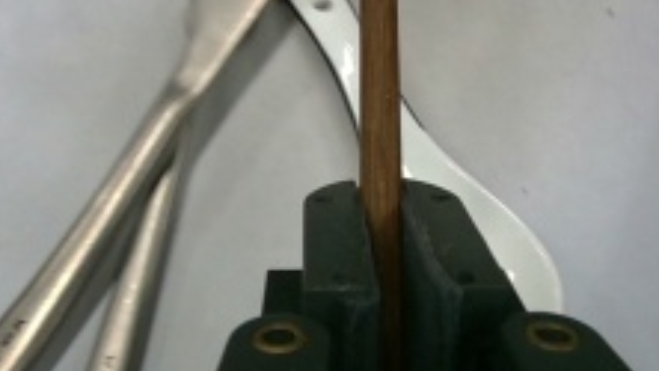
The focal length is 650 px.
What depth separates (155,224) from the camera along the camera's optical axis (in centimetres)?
17.7

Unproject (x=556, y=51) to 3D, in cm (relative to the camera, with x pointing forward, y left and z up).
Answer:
(20.2, -7.1, 4.2)

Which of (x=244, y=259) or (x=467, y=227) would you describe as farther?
(x=244, y=259)

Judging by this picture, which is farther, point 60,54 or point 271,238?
point 60,54

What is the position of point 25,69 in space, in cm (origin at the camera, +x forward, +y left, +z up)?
(19.9, 9.5, 3.6)

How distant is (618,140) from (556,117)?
0.019 metres

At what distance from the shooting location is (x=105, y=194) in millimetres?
177

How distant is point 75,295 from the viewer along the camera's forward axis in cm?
17.1

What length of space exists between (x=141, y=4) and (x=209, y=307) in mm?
102

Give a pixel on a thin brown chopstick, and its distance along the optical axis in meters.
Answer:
[378,43], 0.108 meters

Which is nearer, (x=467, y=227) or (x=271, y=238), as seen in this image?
(x=467, y=227)

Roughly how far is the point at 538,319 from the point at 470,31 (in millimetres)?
147

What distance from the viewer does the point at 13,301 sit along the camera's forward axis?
0.171 meters

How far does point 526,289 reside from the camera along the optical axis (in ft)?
0.516

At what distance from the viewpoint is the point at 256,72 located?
0.653 feet

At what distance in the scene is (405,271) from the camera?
9.1cm

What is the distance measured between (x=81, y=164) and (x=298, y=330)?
5.37 inches

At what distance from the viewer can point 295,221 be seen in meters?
0.182
